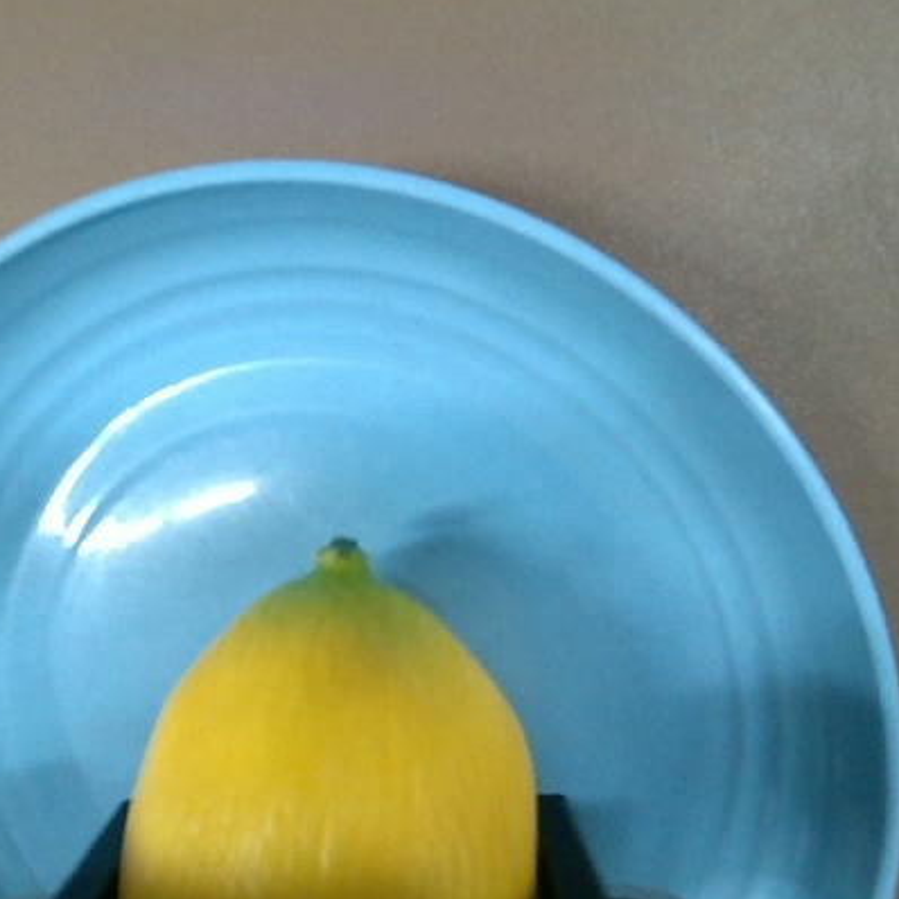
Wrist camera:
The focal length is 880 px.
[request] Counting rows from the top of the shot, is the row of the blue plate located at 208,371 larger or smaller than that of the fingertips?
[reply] smaller
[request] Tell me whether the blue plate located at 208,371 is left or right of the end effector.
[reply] left
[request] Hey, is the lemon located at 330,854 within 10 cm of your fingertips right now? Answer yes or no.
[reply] yes
